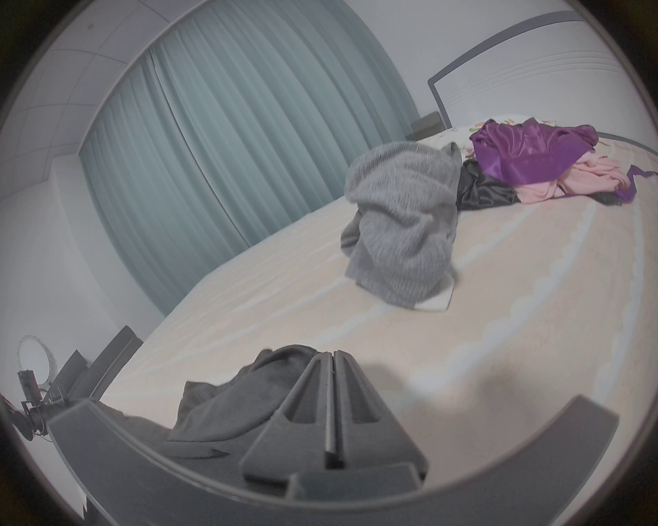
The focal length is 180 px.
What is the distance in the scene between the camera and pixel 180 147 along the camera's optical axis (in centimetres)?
101.5

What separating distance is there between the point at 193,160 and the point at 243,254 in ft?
3.124

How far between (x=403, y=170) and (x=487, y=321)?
0.532ft

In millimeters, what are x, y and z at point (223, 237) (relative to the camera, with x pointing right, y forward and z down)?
(-876, 1354, -212)

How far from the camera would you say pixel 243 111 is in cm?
96.9

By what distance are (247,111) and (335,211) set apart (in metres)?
1.128

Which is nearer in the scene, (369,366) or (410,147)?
(369,366)

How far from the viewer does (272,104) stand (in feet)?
3.179

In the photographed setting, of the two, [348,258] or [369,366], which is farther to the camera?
[348,258]

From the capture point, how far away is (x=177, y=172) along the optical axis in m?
1.103

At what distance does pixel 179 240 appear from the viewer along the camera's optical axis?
4.428ft

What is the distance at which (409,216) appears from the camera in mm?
127

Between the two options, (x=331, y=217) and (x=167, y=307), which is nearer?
(x=331, y=217)

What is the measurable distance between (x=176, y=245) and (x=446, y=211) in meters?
1.982

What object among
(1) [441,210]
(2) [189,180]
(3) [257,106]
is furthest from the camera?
(2) [189,180]

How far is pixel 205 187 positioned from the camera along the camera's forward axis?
1.184 meters

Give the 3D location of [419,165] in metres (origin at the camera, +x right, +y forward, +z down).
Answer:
(0.109, 0.182, -0.116)

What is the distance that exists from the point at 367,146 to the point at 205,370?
4.847ft

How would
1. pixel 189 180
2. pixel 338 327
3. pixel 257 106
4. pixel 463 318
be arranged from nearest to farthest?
pixel 463 318 → pixel 338 327 → pixel 257 106 → pixel 189 180

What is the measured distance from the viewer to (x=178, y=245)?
1.369 m

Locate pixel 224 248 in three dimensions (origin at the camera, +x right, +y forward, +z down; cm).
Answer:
(-89.0, 139.1, -12.2)

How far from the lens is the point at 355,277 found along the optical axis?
0.560ft

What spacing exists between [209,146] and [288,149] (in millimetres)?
631
